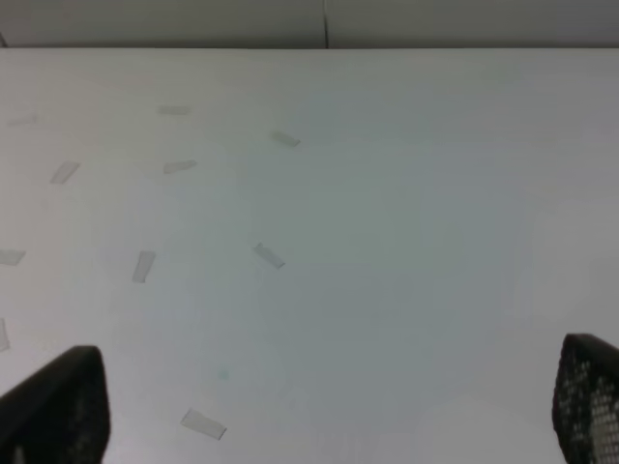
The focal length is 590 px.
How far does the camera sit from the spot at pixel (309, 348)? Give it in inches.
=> 16.2 inches
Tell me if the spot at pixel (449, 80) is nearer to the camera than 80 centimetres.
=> yes
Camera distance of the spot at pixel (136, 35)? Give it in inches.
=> 26.2 inches
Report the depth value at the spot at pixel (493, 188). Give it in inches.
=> 19.6 inches
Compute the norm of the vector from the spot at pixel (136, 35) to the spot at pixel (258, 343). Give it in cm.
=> 42.1 centimetres
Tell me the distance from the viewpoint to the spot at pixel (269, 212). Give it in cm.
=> 49.4 centimetres
